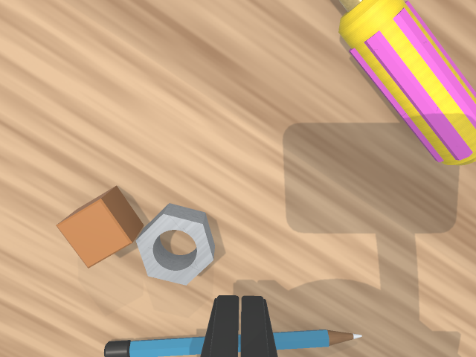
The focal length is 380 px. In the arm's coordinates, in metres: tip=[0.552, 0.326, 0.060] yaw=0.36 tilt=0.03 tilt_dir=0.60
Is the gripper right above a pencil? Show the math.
Pencil: pixel (197, 342)
Spot straight below the gripper: (238, 281)
Gap right in the image: about -0.018 m
Gap up in the image: about -0.024 m
Image right, in the arm's axes = (cos(yaw), sin(yaw)) = (cos(0.36), sin(0.36)) = (0.936, 0.352)
Image up, in the arm's axes = (-sin(yaw), cos(yaw)) = (-0.352, 0.936)
Move = gap right * image right + gap up * image up = -0.018 * (0.936, 0.352) + (-0.024) * (-0.352, 0.936) = (-0.008, -0.029) m
Goal = tip + move = (0.552, 0.326) + (-0.008, -0.029) = (0.544, 0.297) m
Length of the move = sqrt((-0.008)^2 + (-0.029)^2) = 0.030 m
Lined up (within 0.02 m)? 0.030 >= 0.02, so no
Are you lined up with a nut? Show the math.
Nut: pixel (171, 262)
Spot straight below the gripper: (238, 281)
Gap right in the image: about -0.027 m
Gap up in the image: about 0.012 m
Image right, in the arm's axes = (cos(yaw), sin(yaw)) = (cos(0.36), sin(0.36)) = (0.936, 0.352)
Image up, in the arm's axes = (-sin(yaw), cos(yaw)) = (-0.352, 0.936)
Move = gap right * image right + gap up * image up = -0.027 * (0.936, 0.352) + 0.012 * (-0.352, 0.936) = (-0.029, 0.002) m
Goal = tip + move = (0.552, 0.326) + (-0.029, 0.002) = (0.523, 0.328) m
Length of the move = sqrt((-0.029)^2 + 0.002^2) = 0.029 m
Lined up (within 0.02 m)? 0.029 >= 0.02, so no
